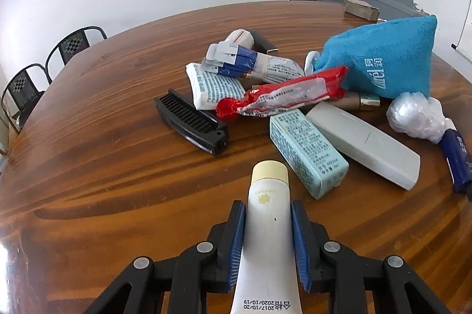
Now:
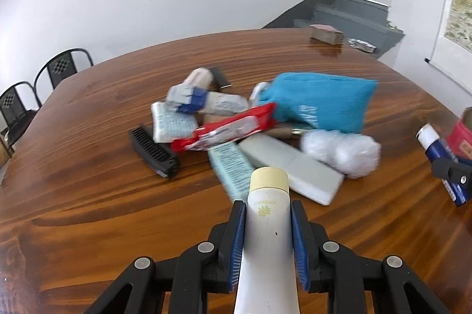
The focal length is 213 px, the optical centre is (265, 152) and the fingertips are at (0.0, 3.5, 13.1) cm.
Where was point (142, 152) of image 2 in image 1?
[177, 121]
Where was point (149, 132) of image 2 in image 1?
[183, 98]
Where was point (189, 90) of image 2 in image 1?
[233, 49]
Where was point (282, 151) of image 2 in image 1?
[355, 126]
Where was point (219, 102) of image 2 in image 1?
[270, 65]
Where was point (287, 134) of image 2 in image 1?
[355, 105]
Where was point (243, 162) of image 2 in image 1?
[317, 136]
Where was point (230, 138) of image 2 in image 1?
[295, 102]
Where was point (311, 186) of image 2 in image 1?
[393, 167]
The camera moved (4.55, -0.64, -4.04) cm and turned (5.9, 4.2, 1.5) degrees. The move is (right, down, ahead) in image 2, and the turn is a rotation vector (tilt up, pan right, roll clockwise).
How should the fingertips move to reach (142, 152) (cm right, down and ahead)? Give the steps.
Match in image 1: (177, 121)
Lens distortion: too large to triangulate
Estimated depth: about 20.7 cm
Right of the camera: about -13.5 cm
Down from the camera: about -0.1 cm
Offset = (right, down, depth) - fingertips = (-13.5, -0.1, 20.7) - (0.0, 3.5, 13.1) = (-13.5, -3.6, 7.6) cm
Is that point where the fingertips would close? no
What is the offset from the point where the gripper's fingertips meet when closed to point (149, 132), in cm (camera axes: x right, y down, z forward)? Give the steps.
Match in image 1: (183, 98)
Lens distortion: too large to triangulate
Estimated depth: about 22.4 cm
Right of the camera: about -13.7 cm
Down from the camera: about -2.4 cm
Offset = (right, down, depth) - fingertips = (-13.7, -2.4, 22.4) - (0.0, 3.5, 13.1) = (-13.7, -5.9, 9.3) cm
Is that point where the fingertips would close? no
